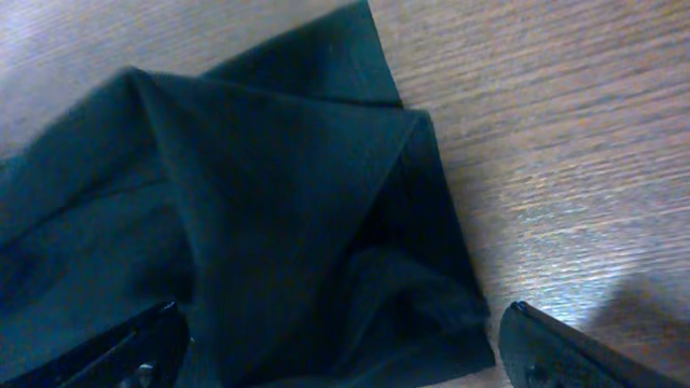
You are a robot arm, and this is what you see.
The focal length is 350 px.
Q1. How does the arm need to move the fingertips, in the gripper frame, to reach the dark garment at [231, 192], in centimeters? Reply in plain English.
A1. Roughly 4.3 centimetres to the left, 1.5 centimetres up and 5.0 centimetres forward.

